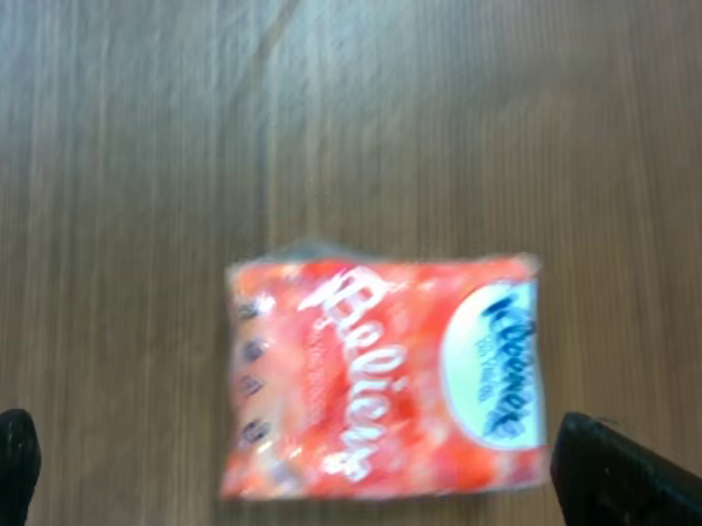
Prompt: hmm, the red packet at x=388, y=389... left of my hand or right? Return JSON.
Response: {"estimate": "right"}

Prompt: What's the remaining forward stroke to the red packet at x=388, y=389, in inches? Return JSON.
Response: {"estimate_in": 0.6}

